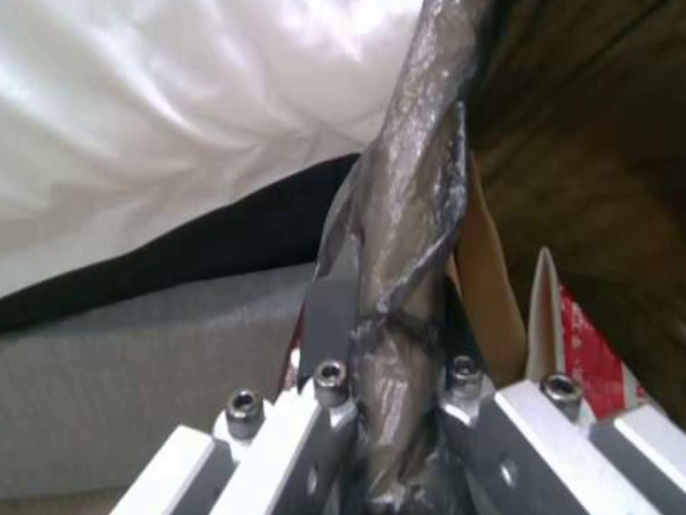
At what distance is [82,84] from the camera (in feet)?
0.874

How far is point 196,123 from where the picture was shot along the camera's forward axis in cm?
30.7

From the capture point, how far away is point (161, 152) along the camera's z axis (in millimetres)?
306

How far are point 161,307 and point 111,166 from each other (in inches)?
5.66

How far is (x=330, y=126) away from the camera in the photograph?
357mm

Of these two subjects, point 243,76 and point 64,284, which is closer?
point 243,76

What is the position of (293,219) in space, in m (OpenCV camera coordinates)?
(-0.047, -0.028, 0.432)

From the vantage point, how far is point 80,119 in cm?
27.5

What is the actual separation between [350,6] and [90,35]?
0.541 feet

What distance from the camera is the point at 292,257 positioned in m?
0.456

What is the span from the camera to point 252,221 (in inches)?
16.48

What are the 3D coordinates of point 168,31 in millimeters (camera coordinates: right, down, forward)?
(-108, -105, 273)

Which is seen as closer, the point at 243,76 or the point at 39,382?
the point at 243,76

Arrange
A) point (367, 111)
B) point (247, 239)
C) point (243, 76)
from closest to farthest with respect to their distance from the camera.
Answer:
point (243, 76) → point (367, 111) → point (247, 239)

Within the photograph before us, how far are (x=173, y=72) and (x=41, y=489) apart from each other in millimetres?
381

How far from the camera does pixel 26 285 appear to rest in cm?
32.9

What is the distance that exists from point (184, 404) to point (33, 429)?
0.139m

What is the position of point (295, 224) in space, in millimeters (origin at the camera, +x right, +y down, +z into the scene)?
(-46, -24, 435)

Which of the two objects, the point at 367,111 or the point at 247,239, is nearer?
the point at 367,111

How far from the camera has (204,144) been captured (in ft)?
1.042

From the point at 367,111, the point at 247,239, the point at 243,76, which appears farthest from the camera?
the point at 247,239

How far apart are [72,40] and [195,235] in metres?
0.171

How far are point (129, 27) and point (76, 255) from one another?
141 millimetres
